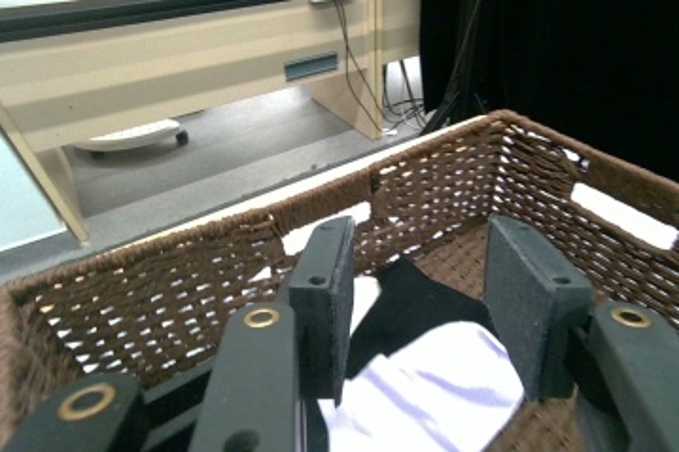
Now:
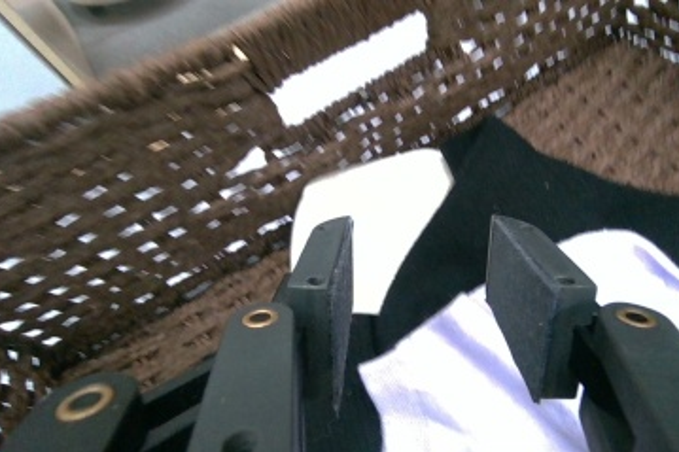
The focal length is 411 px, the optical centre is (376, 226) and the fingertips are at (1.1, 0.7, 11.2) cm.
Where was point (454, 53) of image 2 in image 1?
[385, 222]
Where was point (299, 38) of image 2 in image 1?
[302, 211]
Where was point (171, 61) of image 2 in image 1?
[239, 218]
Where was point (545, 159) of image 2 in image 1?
[433, 282]
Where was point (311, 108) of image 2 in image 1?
[301, 247]
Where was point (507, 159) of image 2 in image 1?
[410, 281]
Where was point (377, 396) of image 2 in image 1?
[329, 422]
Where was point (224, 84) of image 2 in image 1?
[259, 230]
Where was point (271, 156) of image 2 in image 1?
[275, 271]
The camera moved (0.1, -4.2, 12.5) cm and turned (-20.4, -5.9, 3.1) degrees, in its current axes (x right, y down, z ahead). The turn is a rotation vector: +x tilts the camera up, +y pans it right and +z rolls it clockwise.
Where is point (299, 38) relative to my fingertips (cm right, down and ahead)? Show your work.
Match in image 1: (302, 211)
Lens distortion: small
With the camera's turn undone = (302, 211) rotated by (20.4, 5.9, -3.1) degrees = (336, 60)
Disparity in x = 336 - 299 = 37 px
Pixels from centre = 336 - 376 = -40 px
Depth = (focal length · move right - pixels from centre · move ahead) / disparity = (411 · 0.1 - (-40) · 12.5) / 37 = (41.1 - (-500)) / 37 = 541.1 / 37 = 14.6 cm
Right of the camera = (x - centre x) · depth / focal length = (299 - 376) · 14.6 / 411 = -2.7 cm
Down from the camera = (y - centre y) · depth / focal length = (38 - 226) · 14.6 / 411 = -6.7 cm
From the fingertips = (right, down, depth) - fingertips = (-2.7, -6.7, 14.6) - (1.1, 0.7, 11.2) = (-3.8, -7.4, 3.4) cm
Between the fingers? no
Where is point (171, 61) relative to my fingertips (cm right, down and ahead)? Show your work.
Match in image 1: (239, 218)
Lens distortion: small
With the camera's turn undone = (239, 218) rotated by (20.4, 5.9, -3.1) degrees = (273, 73)
Disparity in x = 273 - 171 = 102 px
Pixels from centre = 273 - 376 = -103 px
Depth = (focal length · move right - pixels from centre · move ahead) / disparity = (411 · 0.1 - (-103) · 12.5) / 102 = (41.1 - (-1287.5)) / 102 = 1328.6 / 102 = 13.0 cm
Right of the camera = (x - centre x) · depth / focal length = (171 - 376) · 13.0 / 411 = -6.5 cm
Down from the camera = (y - centre y) · depth / focal length = (61 - 226) · 13.0 / 411 = -5.2 cm
From the fingertips = (right, down, depth) - fingertips = (-6.5, -5.2, 13.0) - (1.1, 0.7, 11.2) = (-7.6, -5.9, 1.8) cm
Between the fingers? no
